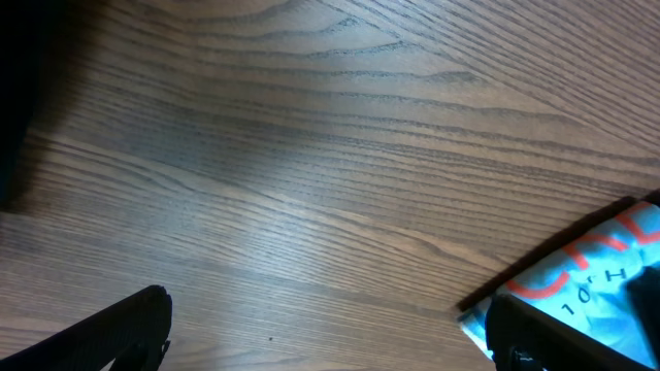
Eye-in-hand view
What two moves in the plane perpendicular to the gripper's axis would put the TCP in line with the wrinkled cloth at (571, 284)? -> 19.0 cm to the right and 11.2 cm down.
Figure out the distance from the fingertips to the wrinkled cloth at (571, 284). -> Approx. 25.6 cm.
